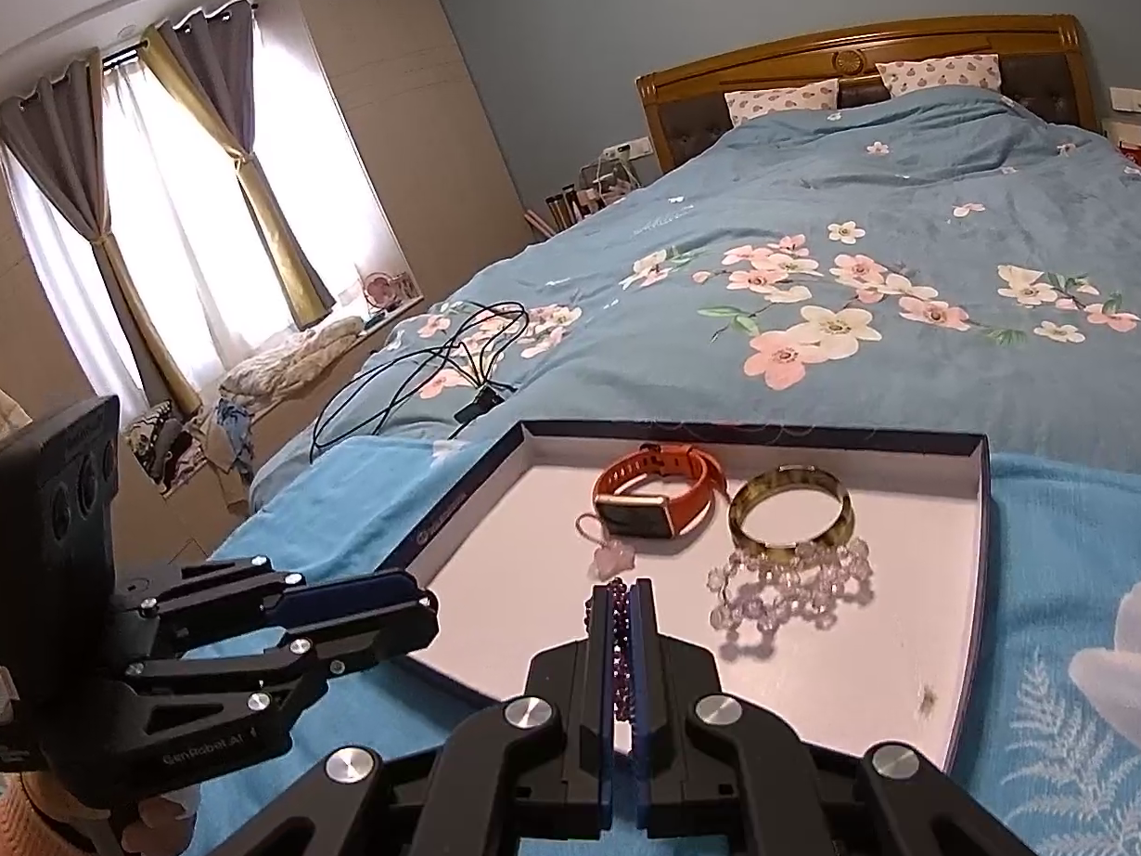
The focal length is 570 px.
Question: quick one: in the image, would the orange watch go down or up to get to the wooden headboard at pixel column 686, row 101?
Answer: up

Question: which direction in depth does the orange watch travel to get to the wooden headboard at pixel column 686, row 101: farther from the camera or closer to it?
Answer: farther

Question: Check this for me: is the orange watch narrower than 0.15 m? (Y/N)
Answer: Y

